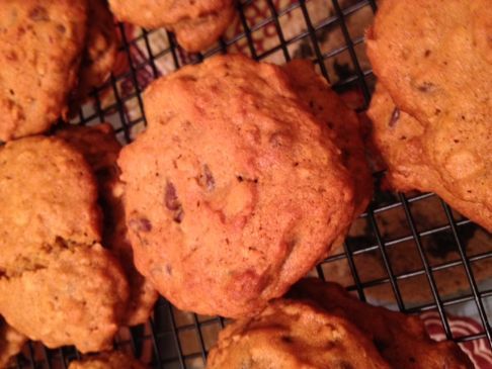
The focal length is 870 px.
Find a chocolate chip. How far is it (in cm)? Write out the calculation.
Location: (173, 202)
Edge pixels: (167, 182), (179, 222)
Size in pixels = √((179 - 167)² + (222 - 182)²) = 42 px
Real size ≈ 1.1 cm
Distance = focal length · real size / size in pixels = 870 · 1.1 / 42 = 22.8 cm
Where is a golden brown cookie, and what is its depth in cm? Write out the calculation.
Location: (232, 187)
Edge pixels: (230, 56), (232, 314)
Size in pixels = √((232 - 230)² + (314 - 56)²) = 258 px
Real size ≈ 6.7 cm
Distance = focal length · real size / size in pixels = 870 · 6.7 / 258 = 22.6 cm
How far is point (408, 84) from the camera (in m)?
0.218
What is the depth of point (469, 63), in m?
0.210
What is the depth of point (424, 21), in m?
0.216
